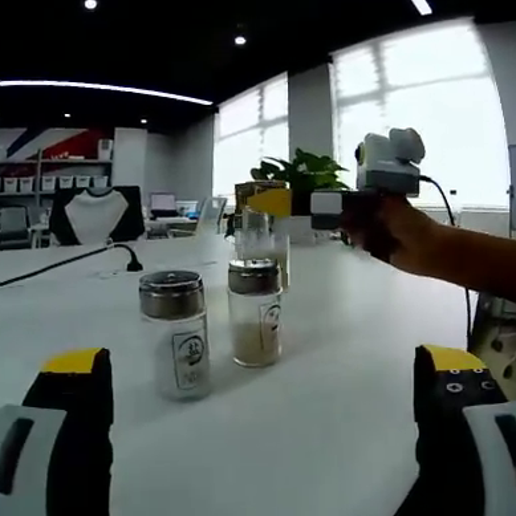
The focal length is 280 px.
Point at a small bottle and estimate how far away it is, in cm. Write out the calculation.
Location: (254, 277)
Opposite edges: (230, 313), (279, 313)
Size in the image = 279 - 230 = 49 px
True size: about 4.0 cm
Distance = focal length * true size / size in the image = 280 * 4.0 / 49 = 22.9 cm
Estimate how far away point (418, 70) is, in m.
1.977
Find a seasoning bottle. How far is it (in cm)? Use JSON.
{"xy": [171, 293], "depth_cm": 16.0}
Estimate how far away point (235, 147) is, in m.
4.009
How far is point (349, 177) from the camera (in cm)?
261.7
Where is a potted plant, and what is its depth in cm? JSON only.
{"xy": [311, 171], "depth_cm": 103.0}
